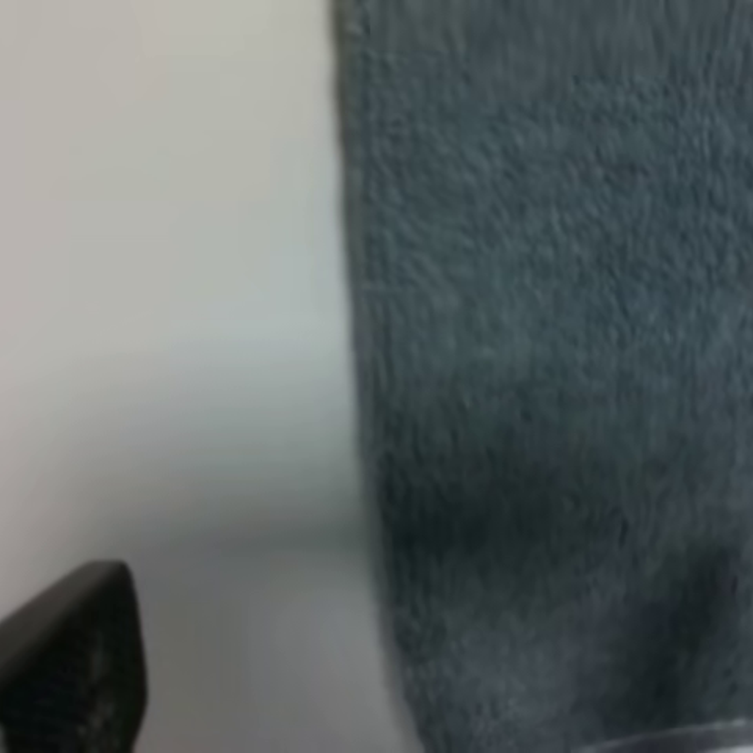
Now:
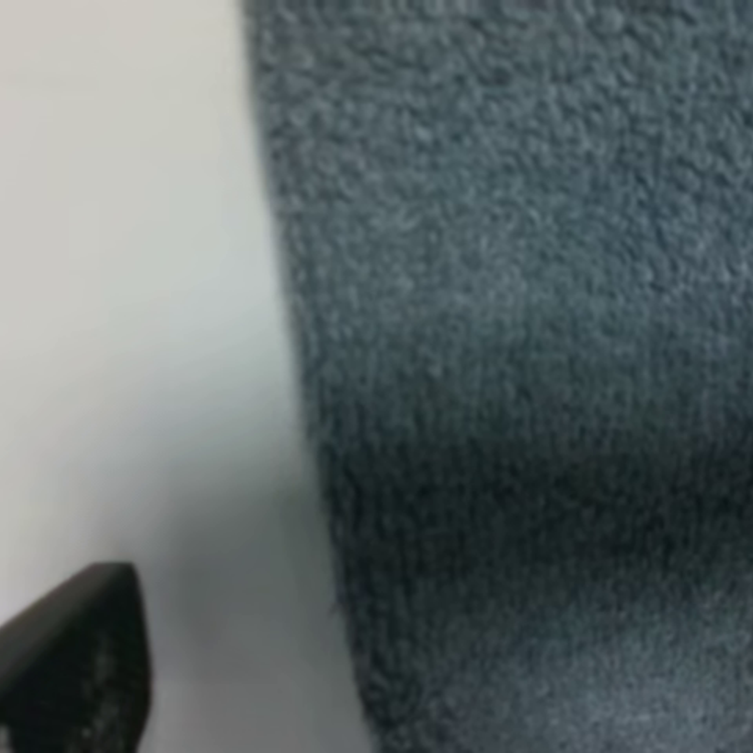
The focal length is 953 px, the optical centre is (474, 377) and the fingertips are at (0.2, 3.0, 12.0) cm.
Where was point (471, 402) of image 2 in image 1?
[490, 423]
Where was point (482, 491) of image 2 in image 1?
[494, 486]
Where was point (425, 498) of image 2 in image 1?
[455, 490]
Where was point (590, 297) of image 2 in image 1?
[576, 350]
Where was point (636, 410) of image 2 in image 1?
[605, 430]
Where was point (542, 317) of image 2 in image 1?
[541, 364]
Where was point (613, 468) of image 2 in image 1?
[587, 470]
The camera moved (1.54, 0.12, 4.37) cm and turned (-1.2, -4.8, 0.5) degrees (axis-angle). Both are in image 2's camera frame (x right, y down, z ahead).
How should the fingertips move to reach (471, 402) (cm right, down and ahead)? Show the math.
In image 1: (490, 423)
Lens distortion: small
Without the rotation = (490, 423) rotated by (1.2, 4.8, -0.5) degrees = (570, 403)
Disparity in x = 570 - 471 = 99 px
Pixels from centre = 570 - 474 = 96 px
Depth = (focal length * move right - pixels from centre * move ahead) / disparity = (953 * 1.54 - 96 * 4.37) / 99 = (1467.62 - 419.52) / 99 = 1048.1 / 99 = 10.6 cm
Right of the camera = (x - centre x) * depth / focal length = (471 - 474) * 10.6 / 953 = 0.0 cm
Down from the camera = (y - centre y) * depth / focal length = (402 - 377) * 10.6 / 953 = 0.3 cm
Offset = (right, down, depth) - fingertips = (0.0, 0.3, 10.6) - (0.2, 3.0, 12.0) = (-0.2, -2.7, -1.4) cm
Between the fingers? no
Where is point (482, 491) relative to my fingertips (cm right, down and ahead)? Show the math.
In image 1: (494, 486)
Lens distortion: small
Without the rotation = (494, 486) rotated by (1.2, 4.8, -0.5) degrees = (575, 466)
Disparity in x = 575 - 482 = 93 px
Pixels from centre = 575 - 474 = 101 px
Depth = (focal length * move right - pixels from centre * move ahead) / disparity = (953 * 1.54 - 101 * 4.37) / 93 = (1467.62 - 441.37) / 93 = 1026.25 / 93 = 11.0 cm
Right of the camera = (x - centre x) * depth / focal length = (482 - 474) * 11.0 / 953 = 0.1 cm
Down from the camera = (y - centre y) * depth / focal length = (491 - 377) * 11.0 / 953 = 1.3 cm
Offset = (right, down, depth) - fingertips = (0.1, 1.3, 11.0) - (0.2, 3.0, 12.0) = (-0.1, -1.7, -1.0) cm
Between the fingers? no
